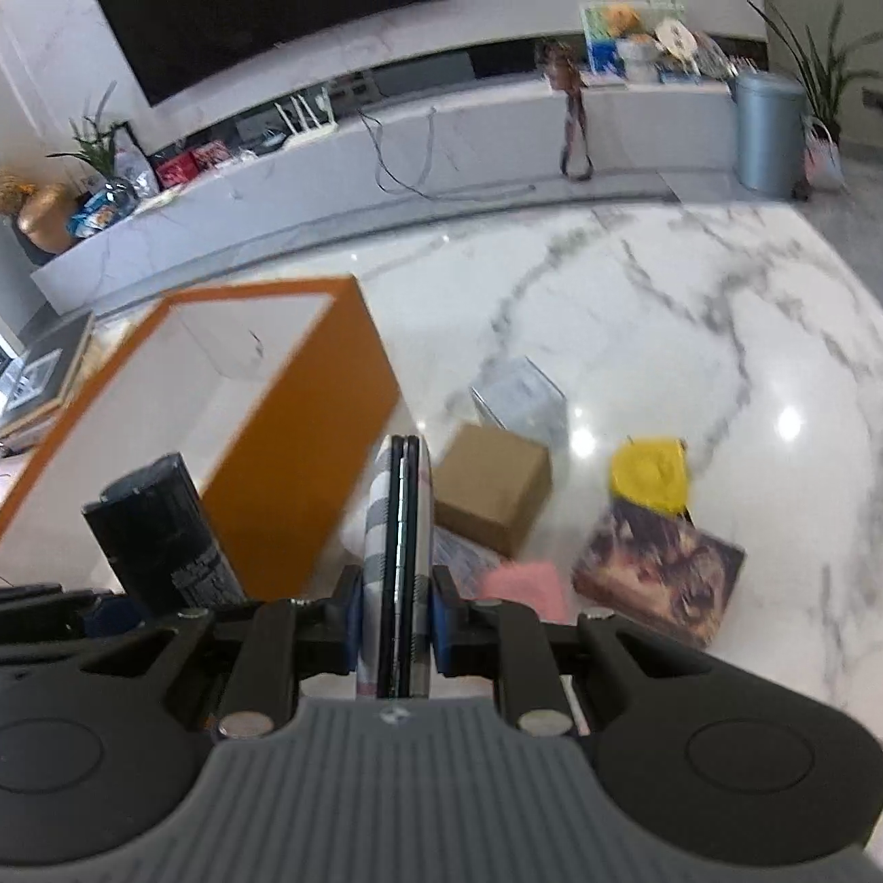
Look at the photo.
<question>After img = np.flipud(img), which side of the brown cardboard cube located at column 494, row 476 is the yellow lid on, right or left? Answer in JSON.</question>
<answer>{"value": "right"}</answer>
<question>Would a robot that believes the brown cardboard cube located at column 494, row 476 is further left than the yellow lid in this view be mistaken? Answer in JSON.</question>
<answer>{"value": "no"}</answer>
